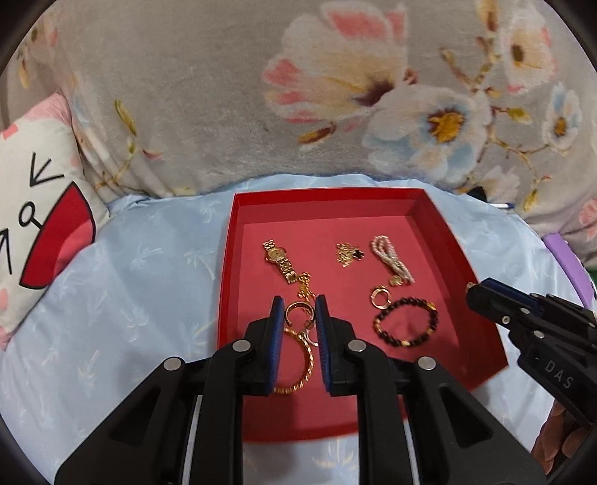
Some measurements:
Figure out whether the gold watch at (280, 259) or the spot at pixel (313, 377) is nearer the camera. spot at pixel (313, 377)
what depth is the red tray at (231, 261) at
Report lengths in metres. 0.211
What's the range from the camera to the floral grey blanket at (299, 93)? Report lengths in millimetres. 245
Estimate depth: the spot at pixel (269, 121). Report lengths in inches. 10.9
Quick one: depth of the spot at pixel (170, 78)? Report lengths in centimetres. 20.5
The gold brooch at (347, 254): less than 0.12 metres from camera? No
